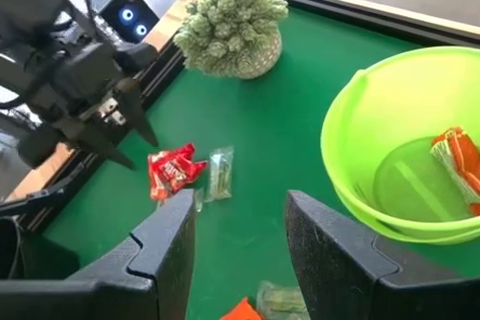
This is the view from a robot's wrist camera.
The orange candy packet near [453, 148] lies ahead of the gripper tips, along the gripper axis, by 7.9 in.
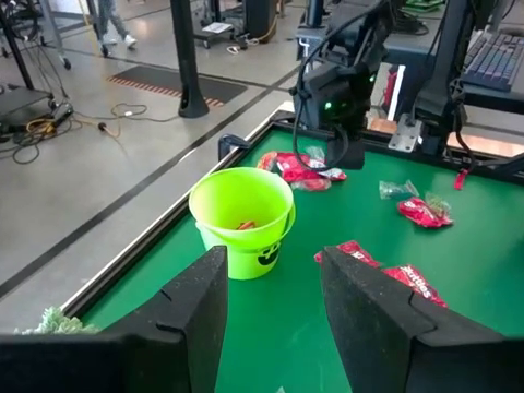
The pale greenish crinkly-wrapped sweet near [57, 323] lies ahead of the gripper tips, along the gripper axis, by 6.9 in.
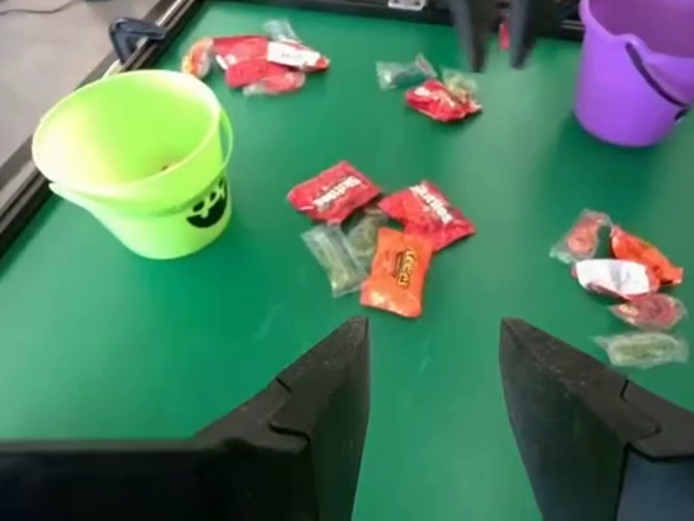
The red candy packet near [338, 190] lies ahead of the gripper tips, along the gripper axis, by 15.7 in.
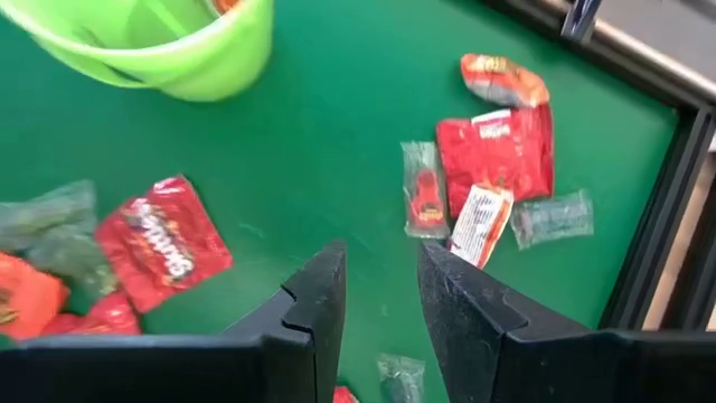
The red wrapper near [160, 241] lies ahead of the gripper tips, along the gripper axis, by 5.6 in.
